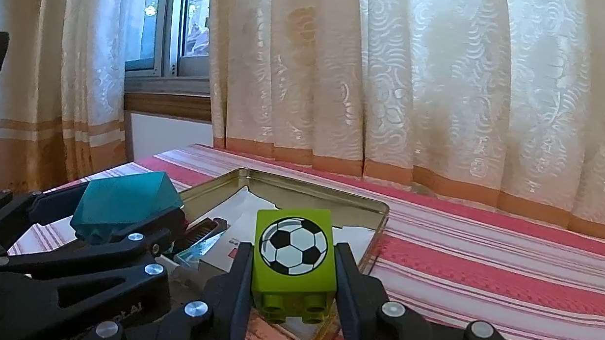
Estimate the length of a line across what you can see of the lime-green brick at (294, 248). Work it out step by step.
True size ~ 4.5 cm
Edges: (294, 209), (294, 317)
Size in pixels = 317 - 209 = 108 px
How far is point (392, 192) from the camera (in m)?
0.477
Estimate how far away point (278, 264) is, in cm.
10.9
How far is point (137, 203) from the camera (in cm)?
14.9
